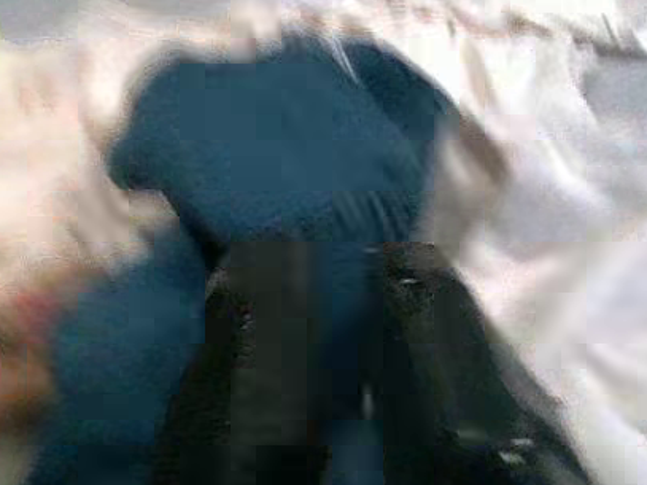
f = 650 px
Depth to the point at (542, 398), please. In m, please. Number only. 0.069
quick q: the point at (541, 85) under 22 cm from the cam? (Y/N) N
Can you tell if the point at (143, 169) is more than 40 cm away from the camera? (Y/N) N
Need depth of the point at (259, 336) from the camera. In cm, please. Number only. 6.9
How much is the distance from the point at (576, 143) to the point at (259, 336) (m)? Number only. 0.263
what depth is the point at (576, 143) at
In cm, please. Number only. 29.6
